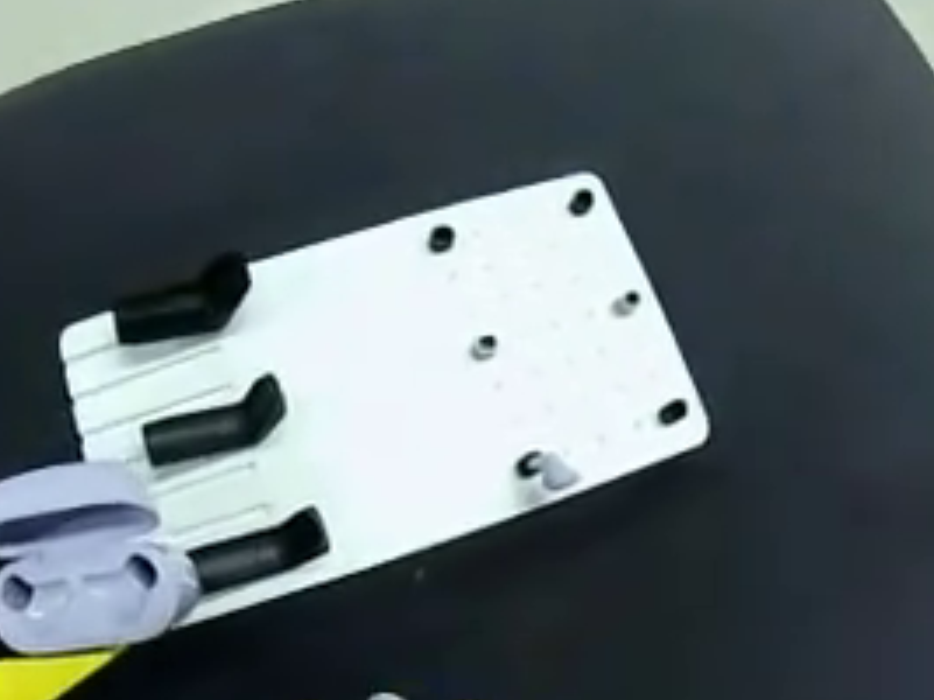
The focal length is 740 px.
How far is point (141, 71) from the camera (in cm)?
38.2
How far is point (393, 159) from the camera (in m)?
0.38
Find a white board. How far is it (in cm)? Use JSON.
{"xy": [407, 432], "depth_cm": 34.4}
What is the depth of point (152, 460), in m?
0.31
